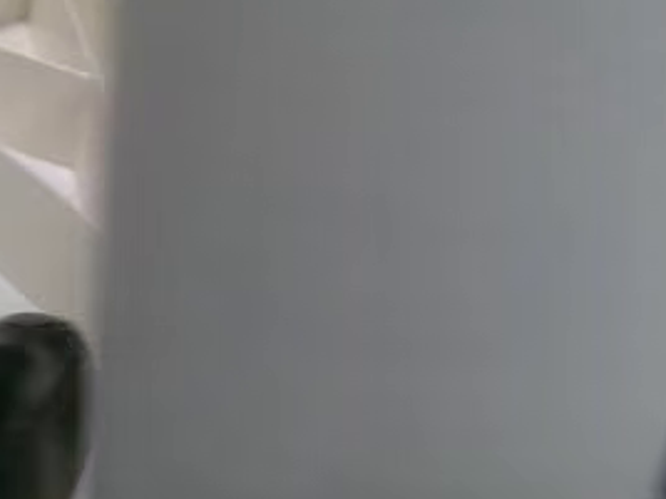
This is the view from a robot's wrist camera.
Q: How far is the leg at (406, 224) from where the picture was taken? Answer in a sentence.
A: Measured from the camera, the leg at (406, 224) is 5.3 cm away.
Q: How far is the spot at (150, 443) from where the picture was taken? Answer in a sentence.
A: Measured from the camera, the spot at (150, 443) is 6.1 cm away.
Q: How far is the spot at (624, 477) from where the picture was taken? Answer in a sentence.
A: Measured from the camera, the spot at (624, 477) is 6.2 cm away.
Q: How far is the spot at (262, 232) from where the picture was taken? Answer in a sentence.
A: Measured from the camera, the spot at (262, 232) is 5.4 cm away.
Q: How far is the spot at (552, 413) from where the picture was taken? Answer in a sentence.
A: Measured from the camera, the spot at (552, 413) is 5.8 cm away.
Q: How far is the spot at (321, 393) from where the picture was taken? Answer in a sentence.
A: Measured from the camera, the spot at (321, 393) is 5.6 cm away.
